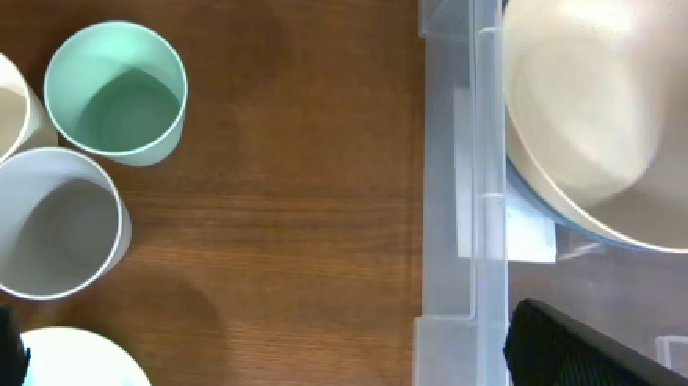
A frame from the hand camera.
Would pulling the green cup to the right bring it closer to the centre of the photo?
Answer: yes
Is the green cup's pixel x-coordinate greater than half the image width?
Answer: no
